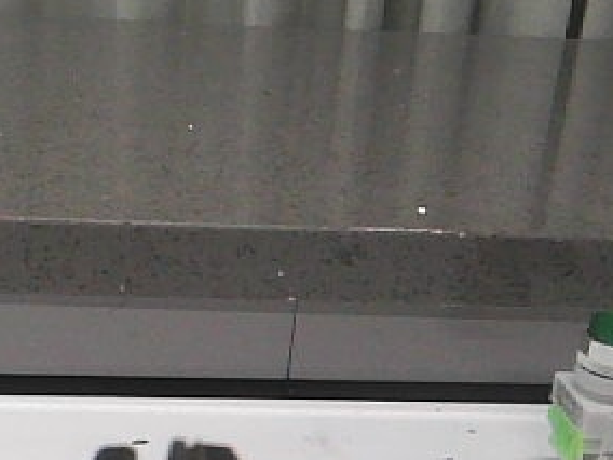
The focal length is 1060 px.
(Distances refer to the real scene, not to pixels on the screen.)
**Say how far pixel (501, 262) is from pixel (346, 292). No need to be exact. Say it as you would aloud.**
seventy-seven millimetres

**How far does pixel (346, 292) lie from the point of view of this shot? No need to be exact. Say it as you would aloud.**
five hundred thirty millimetres

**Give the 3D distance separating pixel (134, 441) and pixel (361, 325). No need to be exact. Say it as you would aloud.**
one hundred thirty-one millimetres

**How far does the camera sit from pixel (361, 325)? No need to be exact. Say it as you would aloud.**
five hundred forty-four millimetres

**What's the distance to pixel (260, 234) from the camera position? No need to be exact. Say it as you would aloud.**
five hundred ten millimetres

